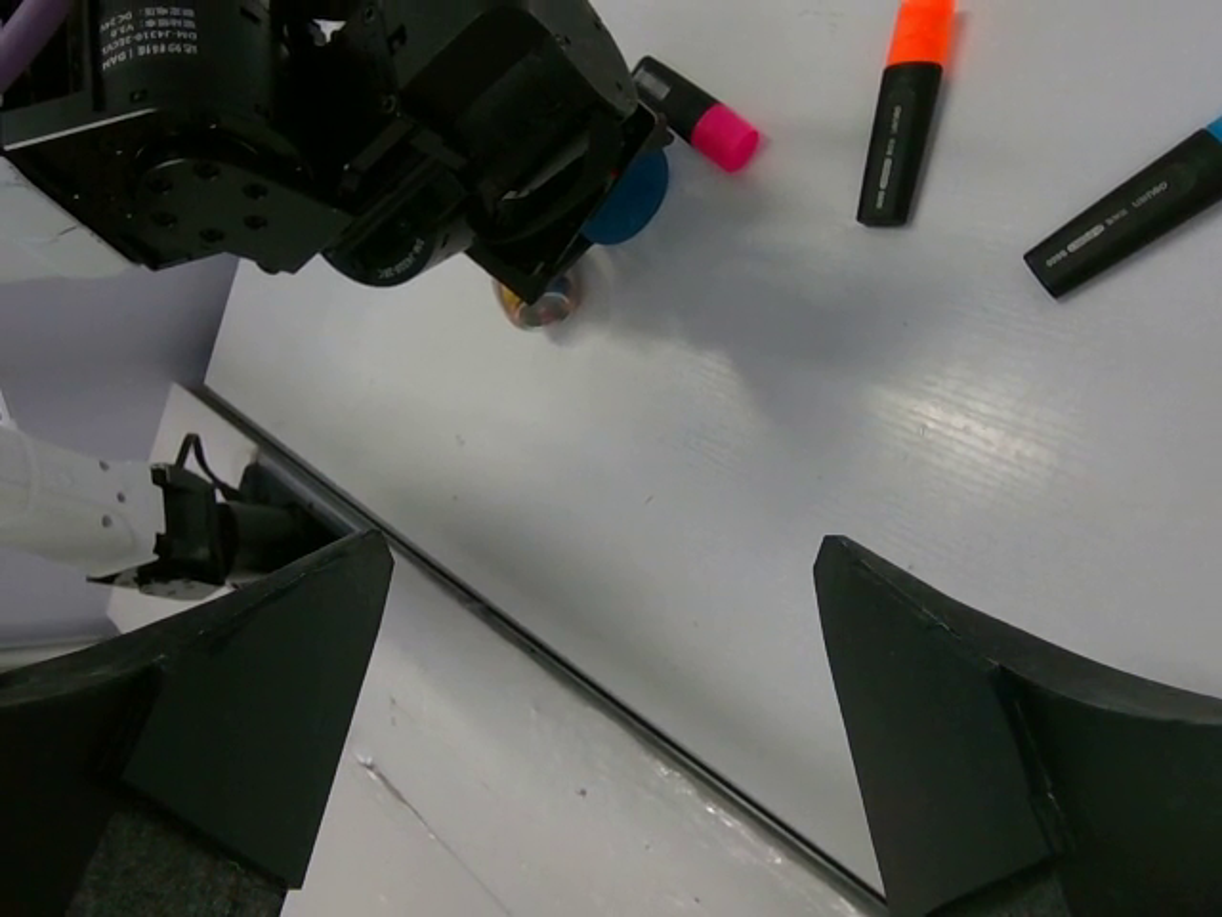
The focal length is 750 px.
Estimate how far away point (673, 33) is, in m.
0.449
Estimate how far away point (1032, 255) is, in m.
0.312
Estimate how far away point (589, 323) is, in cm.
46.3
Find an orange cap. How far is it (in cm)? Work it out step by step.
Pixel: (919, 46)
Endpoints: (896, 33), (949, 33)
Span in pixels = 949 - 896 = 53 px
Actual span: about 2.4 cm
Depth = focal length * actual span / span in pixels = 750 * 2.4 / 53 = 34.0 cm
